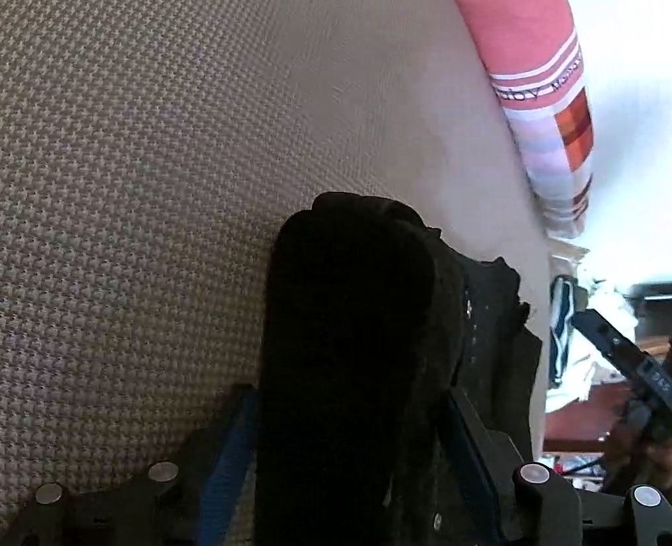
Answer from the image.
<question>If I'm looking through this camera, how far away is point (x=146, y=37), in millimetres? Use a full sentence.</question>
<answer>The distance from the camera to point (x=146, y=37) is 93mm.</answer>
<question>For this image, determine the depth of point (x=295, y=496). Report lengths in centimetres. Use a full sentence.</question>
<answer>From the viewpoint of this photo, point (x=295, y=496) is 10.8cm away.</answer>
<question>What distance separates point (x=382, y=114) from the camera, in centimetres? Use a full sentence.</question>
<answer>Point (x=382, y=114) has a depth from the camera of 21.1cm.</answer>
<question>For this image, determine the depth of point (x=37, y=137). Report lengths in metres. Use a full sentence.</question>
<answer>Looking through the camera, point (x=37, y=137) is about 0.070m away.</answer>
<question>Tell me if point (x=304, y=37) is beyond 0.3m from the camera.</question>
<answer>no</answer>
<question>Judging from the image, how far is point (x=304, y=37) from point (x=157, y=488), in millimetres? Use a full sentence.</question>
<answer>The distance separating point (x=304, y=37) and point (x=157, y=488) is roughly 171mm.</answer>
